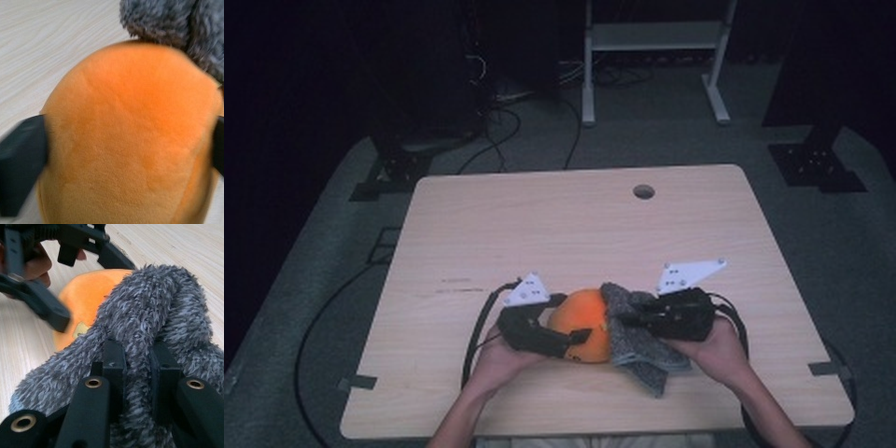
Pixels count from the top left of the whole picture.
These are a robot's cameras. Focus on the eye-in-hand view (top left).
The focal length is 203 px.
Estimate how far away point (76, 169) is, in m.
0.083
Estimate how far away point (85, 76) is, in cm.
9.1
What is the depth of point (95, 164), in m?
0.081
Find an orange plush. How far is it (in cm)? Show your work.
Position in the image: (132, 130)
Endpoints: (50, 132), (212, 132)
Span in pixels = 212 - 50 = 162 px
Physical span: about 7.0 cm
Depth = focal length * physical span / span in pixels = 203 * 7.0 / 162 = 8.8 cm
